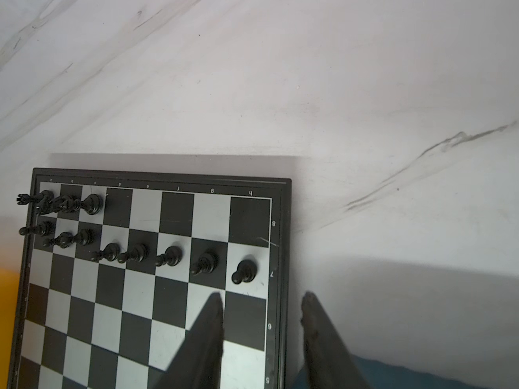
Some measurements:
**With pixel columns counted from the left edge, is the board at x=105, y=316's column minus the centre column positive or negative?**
negative

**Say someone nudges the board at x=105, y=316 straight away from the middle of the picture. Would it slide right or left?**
left

